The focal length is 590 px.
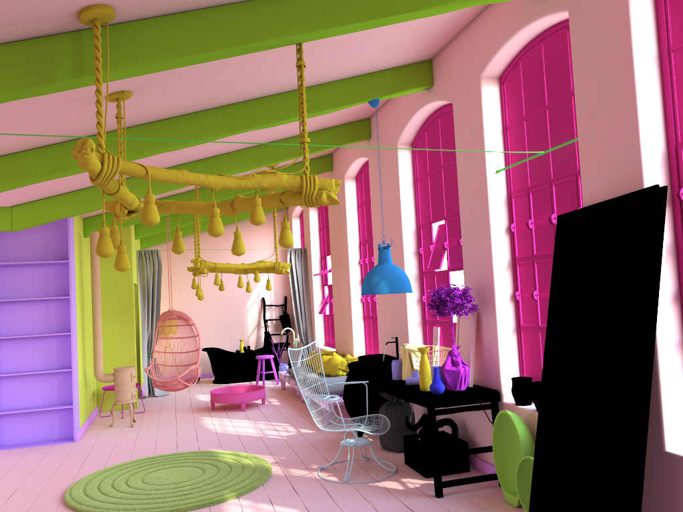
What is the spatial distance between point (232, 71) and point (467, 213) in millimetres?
2472

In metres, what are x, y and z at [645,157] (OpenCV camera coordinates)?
(1.81, -0.63, 3.52)

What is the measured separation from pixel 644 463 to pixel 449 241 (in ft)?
12.0

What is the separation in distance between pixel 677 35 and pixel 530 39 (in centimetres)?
149

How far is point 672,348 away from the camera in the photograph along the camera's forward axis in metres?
3.49

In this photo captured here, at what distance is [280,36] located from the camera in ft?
12.0

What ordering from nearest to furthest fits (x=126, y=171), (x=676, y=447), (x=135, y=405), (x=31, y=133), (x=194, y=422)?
(x=126, y=171), (x=676, y=447), (x=31, y=133), (x=194, y=422), (x=135, y=405)

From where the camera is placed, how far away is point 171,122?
5.43m

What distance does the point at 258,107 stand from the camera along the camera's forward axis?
5668 millimetres

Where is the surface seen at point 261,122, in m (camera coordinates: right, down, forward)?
(-0.76, -1.35, 5.67)

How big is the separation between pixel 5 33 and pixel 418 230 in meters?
4.95

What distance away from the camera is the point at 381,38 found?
5.08 meters

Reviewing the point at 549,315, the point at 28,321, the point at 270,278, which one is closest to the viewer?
the point at 549,315

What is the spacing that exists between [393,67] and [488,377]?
127 inches

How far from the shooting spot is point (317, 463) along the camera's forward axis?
605 centimetres

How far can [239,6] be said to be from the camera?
11.9ft

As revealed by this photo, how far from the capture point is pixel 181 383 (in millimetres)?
9331

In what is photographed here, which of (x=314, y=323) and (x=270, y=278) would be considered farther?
(x=270, y=278)

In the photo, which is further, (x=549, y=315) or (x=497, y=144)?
(x=497, y=144)

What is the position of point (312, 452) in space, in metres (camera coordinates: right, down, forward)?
(-0.32, 2.08, 6.50)

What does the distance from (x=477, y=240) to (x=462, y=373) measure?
122cm

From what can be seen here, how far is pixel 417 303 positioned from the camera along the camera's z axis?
718 centimetres

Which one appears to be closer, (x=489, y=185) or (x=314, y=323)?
(x=489, y=185)
